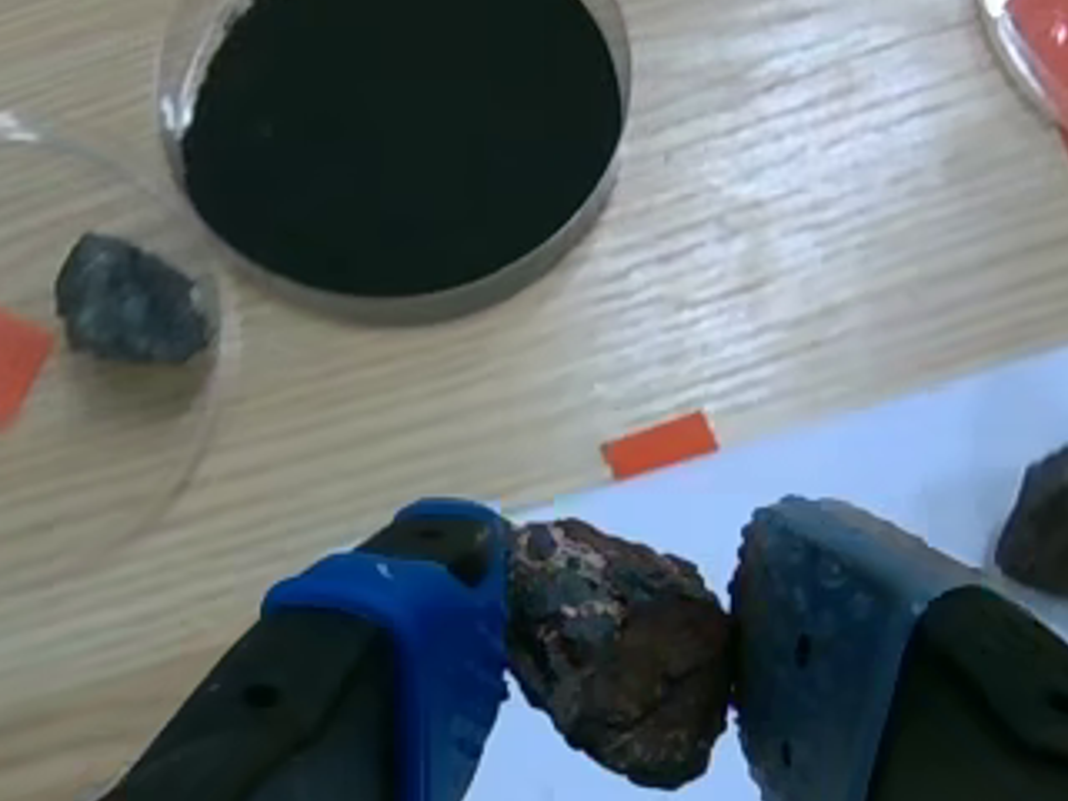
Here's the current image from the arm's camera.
> Give an estimate of the overall length of the small stone.
A. 1.8 cm
B. 2.9 cm
B
> Could you estimate how far the small stone is from the camera?
A. 7.6 cm
B. 11.0 cm
C. 23.1 cm
D. 15.9 cm
C
> I'd like the distance from the camera to the reddish-brown mineral.
A. 1.5 cm
B. 14.3 cm
C. 3.2 cm
D. 6.8 cm
B
> width of the small stone?
A. 0.4 cm
B. 1.0 cm
C. 2.1 cm
D. 0.2 cm
C
